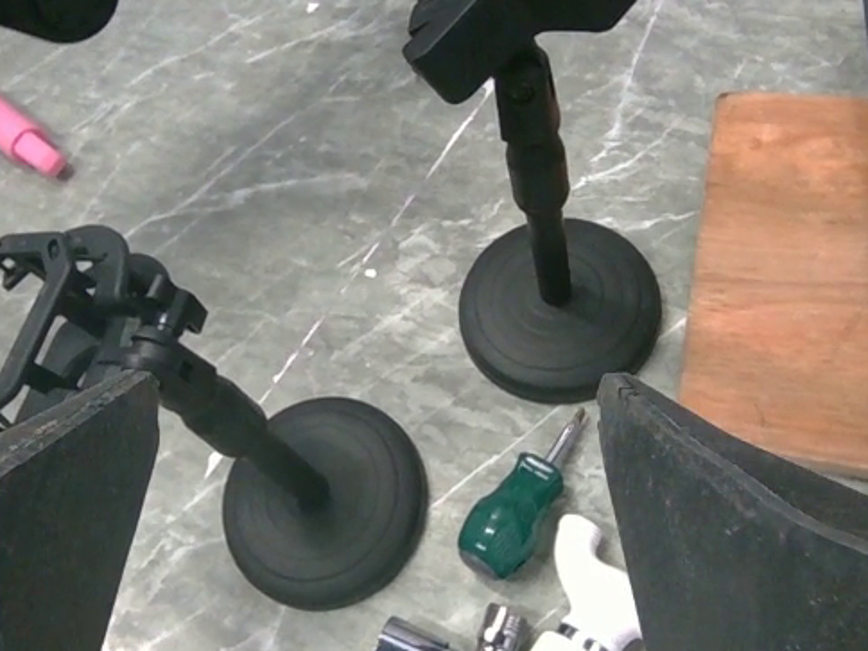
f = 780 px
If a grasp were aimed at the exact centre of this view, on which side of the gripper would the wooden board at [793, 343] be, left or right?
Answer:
right
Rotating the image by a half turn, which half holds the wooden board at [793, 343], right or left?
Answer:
left
